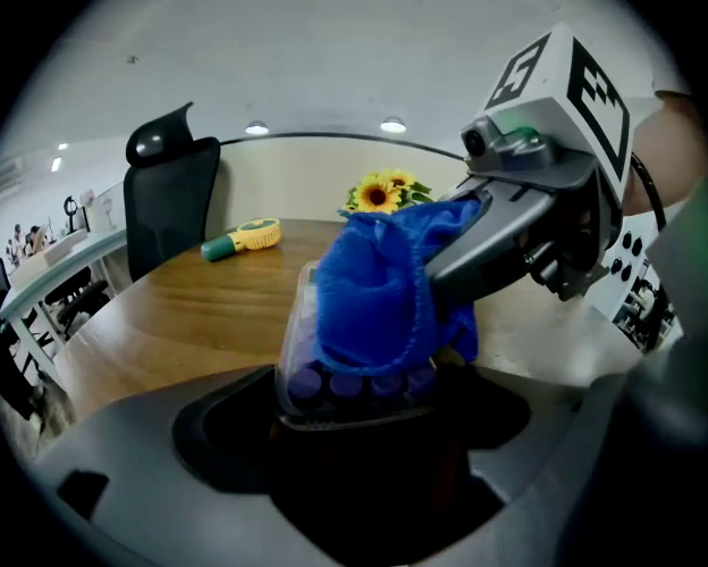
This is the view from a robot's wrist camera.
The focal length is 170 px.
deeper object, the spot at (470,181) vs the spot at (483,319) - the spot at (483,319)
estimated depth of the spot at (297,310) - 0.13 meters
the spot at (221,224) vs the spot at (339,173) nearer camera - the spot at (339,173)
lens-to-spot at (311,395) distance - 0.07 meters
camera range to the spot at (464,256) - 0.07 meters
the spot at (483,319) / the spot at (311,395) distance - 0.20 meters
